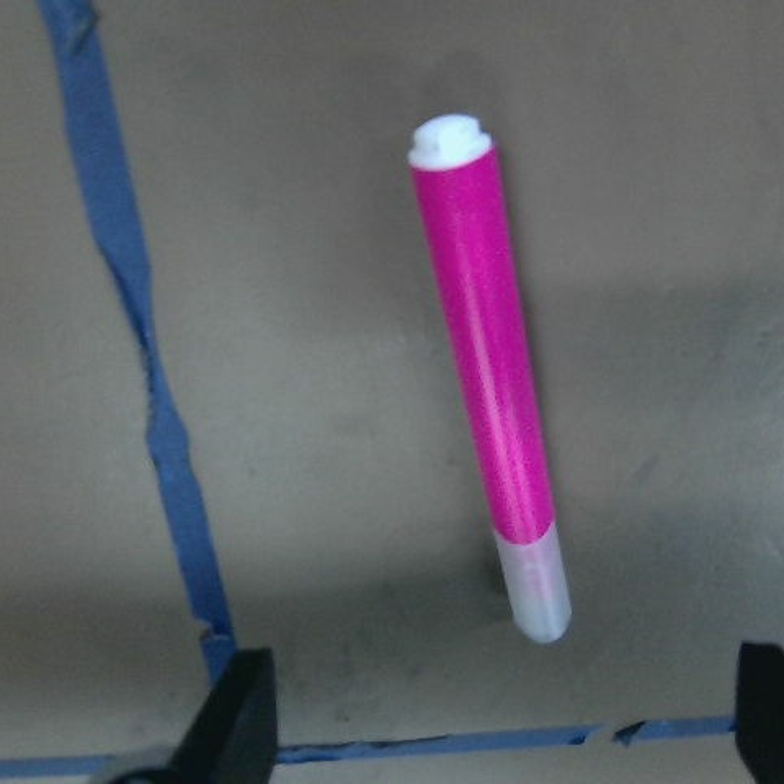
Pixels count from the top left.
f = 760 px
[request] Tell me how the hand must move, in its own frame, to be at the pink pen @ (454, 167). Give it in centimetres. Use a full sentence.
[reply] The move that takes the tool tip to the pink pen, in its own frame, is 1 centimetre left, 10 centimetres up and 2 centimetres back.
